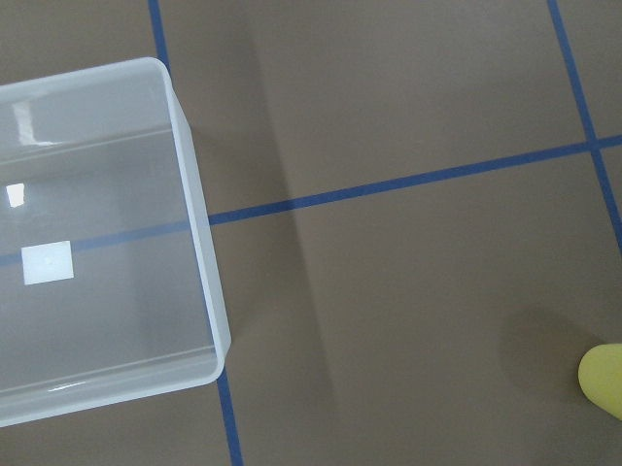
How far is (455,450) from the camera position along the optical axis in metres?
0.406

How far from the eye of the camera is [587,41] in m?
0.457

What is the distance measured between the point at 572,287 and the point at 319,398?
0.260m

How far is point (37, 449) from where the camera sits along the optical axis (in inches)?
15.60

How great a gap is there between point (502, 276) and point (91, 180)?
0.398 meters

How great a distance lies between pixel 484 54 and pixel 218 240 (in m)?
0.322

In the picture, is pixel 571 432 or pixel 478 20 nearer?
pixel 571 432

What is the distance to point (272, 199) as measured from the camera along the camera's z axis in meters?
0.430

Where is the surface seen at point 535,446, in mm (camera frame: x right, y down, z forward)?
(202, 191, 408)

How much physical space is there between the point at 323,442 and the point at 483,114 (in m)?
0.346

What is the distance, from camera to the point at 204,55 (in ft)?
1.463

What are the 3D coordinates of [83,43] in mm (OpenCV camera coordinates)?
(-225, -190, 445)

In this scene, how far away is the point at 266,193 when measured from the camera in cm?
43.1

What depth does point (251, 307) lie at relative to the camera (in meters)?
0.417

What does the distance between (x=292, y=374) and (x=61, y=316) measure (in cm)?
21.6

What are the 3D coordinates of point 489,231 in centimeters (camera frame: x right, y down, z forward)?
(17.0, -0.4, 43.1)

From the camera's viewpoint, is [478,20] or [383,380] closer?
[383,380]

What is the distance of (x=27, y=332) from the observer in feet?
1.341

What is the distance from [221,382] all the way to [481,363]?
23.9cm

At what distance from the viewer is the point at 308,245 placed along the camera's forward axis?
426mm

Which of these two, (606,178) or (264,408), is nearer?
(264,408)
